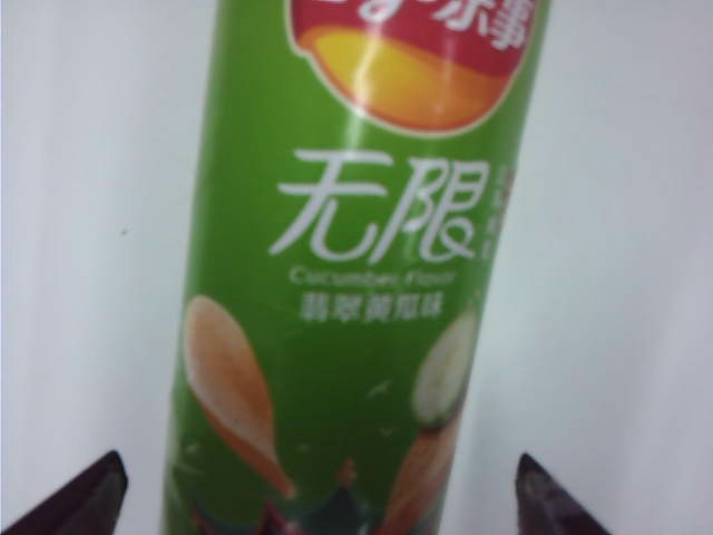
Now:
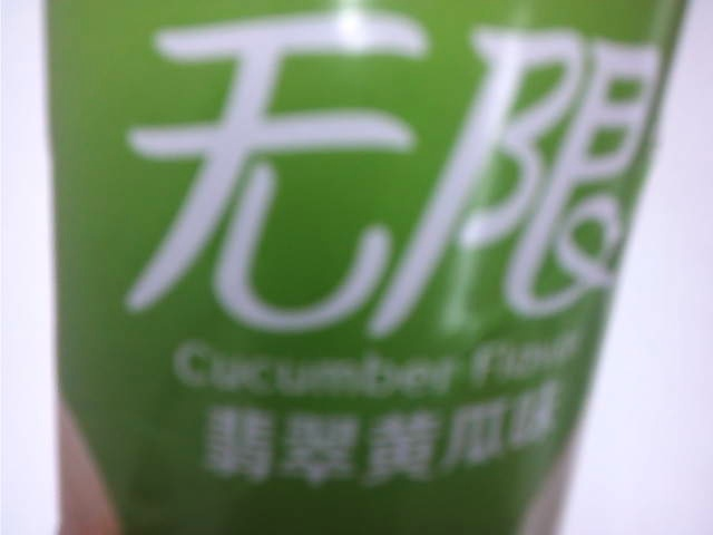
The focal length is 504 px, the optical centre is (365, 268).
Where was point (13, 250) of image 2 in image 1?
out of view
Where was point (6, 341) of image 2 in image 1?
out of view
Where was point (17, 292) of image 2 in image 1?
out of view
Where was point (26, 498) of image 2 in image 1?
out of view
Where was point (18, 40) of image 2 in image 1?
out of view
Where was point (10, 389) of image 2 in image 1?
out of view
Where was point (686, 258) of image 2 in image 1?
out of view
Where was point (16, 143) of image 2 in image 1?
out of view
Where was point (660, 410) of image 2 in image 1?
out of view
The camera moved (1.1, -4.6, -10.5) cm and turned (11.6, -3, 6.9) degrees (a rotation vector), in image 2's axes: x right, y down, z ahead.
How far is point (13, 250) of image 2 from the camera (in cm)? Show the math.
Same point in image 1: out of view, so can't triangulate
Depth by eye: about 28.4 cm
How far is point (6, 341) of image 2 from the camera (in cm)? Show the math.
Same point in image 1: out of view, so can't triangulate
Depth by eye: about 28.1 cm
